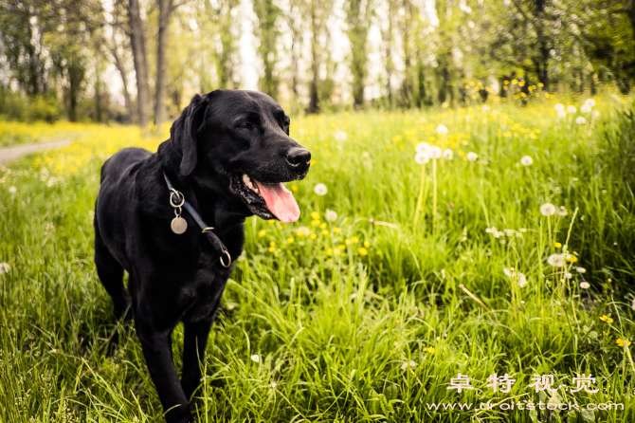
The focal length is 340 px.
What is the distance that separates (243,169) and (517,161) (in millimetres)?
2671

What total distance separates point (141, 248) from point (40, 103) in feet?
110

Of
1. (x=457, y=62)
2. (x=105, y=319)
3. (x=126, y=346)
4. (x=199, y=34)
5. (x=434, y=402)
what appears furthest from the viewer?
(x=199, y=34)

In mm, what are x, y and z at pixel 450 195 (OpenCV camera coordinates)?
(1101, -129, 2789)

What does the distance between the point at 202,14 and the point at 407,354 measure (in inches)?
505

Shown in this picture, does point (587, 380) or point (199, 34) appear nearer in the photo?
point (587, 380)

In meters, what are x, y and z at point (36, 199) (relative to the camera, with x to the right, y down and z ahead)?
(-3.43, -0.14, 4.12)

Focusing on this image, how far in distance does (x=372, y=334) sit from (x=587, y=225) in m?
1.76

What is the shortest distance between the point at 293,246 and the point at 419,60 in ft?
15.8

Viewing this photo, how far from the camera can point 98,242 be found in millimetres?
2256

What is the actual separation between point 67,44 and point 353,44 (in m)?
13.5

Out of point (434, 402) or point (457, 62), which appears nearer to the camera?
point (434, 402)

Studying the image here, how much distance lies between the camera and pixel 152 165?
5.67 ft

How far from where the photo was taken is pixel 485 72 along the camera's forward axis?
4.80 meters

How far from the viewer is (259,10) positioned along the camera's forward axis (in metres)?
22.2

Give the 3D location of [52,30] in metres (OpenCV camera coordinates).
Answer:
(-7.91, -5.39, 10.07)

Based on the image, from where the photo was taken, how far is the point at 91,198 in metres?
4.07

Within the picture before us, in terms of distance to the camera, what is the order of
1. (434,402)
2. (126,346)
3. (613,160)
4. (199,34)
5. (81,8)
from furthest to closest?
(199,34) > (81,8) > (613,160) > (126,346) > (434,402)

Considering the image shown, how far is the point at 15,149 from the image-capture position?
37.6ft

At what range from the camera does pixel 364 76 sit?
1606 cm

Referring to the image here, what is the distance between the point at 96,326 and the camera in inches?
82.0

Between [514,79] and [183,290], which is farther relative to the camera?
[514,79]

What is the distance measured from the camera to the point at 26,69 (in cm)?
2534
